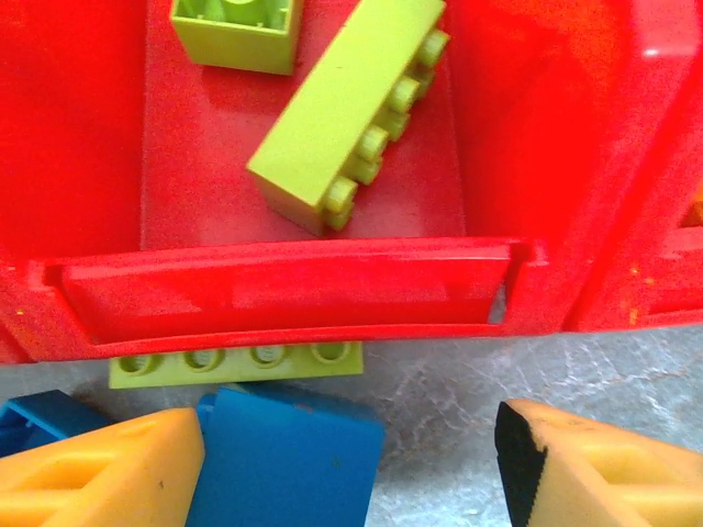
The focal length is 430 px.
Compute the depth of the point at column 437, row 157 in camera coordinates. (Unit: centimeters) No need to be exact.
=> About 14 cm
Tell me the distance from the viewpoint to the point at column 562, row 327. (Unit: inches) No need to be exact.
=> About 4 in
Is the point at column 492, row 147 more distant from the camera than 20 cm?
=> Nope
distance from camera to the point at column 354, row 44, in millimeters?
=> About 105 mm
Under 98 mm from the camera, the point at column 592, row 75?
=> Yep
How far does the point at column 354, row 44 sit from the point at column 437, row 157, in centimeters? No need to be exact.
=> About 5 cm
